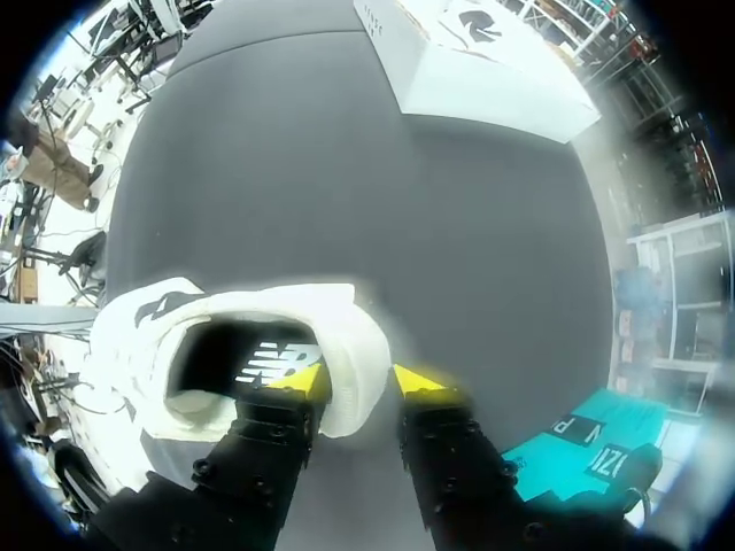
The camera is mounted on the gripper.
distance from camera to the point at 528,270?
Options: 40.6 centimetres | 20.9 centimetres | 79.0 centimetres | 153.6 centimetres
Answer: 20.9 centimetres
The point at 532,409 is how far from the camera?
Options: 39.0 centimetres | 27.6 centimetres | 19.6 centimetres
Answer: 19.6 centimetres
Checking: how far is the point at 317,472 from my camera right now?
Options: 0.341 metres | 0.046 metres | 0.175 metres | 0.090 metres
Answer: 0.175 metres
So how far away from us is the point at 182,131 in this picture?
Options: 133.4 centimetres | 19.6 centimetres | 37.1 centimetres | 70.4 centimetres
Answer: 19.6 centimetres
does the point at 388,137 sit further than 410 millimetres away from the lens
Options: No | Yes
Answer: No
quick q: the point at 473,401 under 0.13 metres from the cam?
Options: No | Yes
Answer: No
